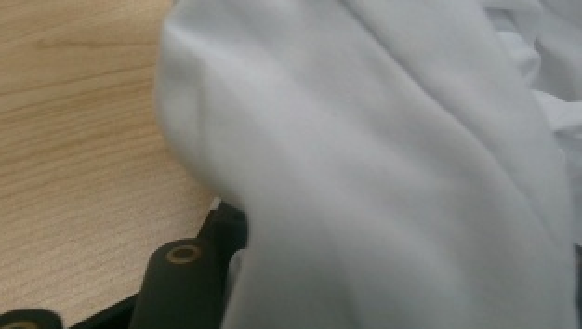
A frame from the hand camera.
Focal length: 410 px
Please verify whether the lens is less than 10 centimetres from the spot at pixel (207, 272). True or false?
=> True
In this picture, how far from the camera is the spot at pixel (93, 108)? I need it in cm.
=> 12.8 centimetres
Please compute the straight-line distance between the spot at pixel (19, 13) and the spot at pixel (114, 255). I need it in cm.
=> 9.0 centimetres
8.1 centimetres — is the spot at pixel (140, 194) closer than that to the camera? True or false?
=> False
